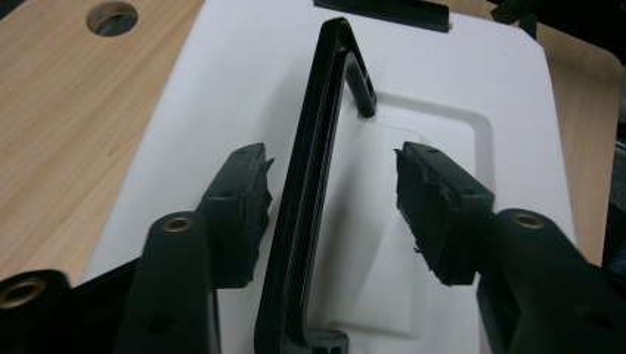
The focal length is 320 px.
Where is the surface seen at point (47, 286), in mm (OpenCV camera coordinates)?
(-50, 21, 60)

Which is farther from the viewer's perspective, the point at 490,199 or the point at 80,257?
the point at 80,257

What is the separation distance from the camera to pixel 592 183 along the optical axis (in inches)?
11.96

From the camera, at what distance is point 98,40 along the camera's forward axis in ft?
1.03

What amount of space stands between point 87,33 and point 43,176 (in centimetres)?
15.4

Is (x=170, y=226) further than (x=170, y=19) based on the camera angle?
No

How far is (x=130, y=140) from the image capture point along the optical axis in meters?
0.28

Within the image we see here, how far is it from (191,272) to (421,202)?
0.219 feet

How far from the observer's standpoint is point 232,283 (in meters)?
0.08

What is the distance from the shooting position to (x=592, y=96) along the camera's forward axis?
0.34 m

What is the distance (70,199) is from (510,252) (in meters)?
0.30

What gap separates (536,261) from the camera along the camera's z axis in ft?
0.20

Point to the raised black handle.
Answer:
[310, 183]

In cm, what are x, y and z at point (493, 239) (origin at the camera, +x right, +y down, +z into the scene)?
(4.3, 1.5, 7.5)

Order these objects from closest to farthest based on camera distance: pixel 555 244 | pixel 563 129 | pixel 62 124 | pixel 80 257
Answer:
pixel 555 244 < pixel 80 257 < pixel 62 124 < pixel 563 129

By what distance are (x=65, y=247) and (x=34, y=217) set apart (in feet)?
0.12

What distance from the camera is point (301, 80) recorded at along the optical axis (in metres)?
0.20

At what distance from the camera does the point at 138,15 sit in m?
0.33
